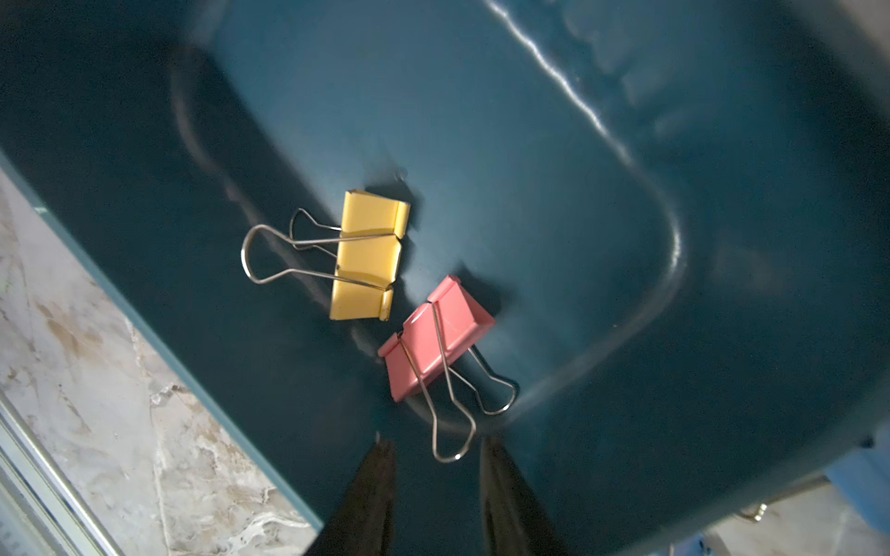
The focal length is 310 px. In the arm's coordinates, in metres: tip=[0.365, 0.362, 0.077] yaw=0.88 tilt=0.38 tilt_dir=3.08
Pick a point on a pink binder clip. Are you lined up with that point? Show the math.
Pink binder clip: pixel (449, 323)
Going straight down, the gripper lands at: (467, 373)
Offset right in the picture ≈ -0.005 m
Offset up in the picture ≈ 0.028 m
Picture right, in the arm's axes = (cos(yaw), sin(yaw)) = (cos(0.88), sin(0.88)) = (0.637, 0.771)
Picture up, in the arm's axes = (-sin(yaw), cos(yaw)) = (-0.771, 0.637)
Move = offset right × picture right + offset up × picture up = -0.005 × (0.637, 0.771) + 0.028 × (-0.771, 0.637) = (-0.025, 0.014) m
New position = tip + move = (0.365, 0.362) + (-0.025, 0.014) = (0.340, 0.376) m
Length of the move = √((-0.025)² + 0.014²) = 0.029 m
Lined up (within 0.02 m)? 0.029 ≥ 0.02, so no
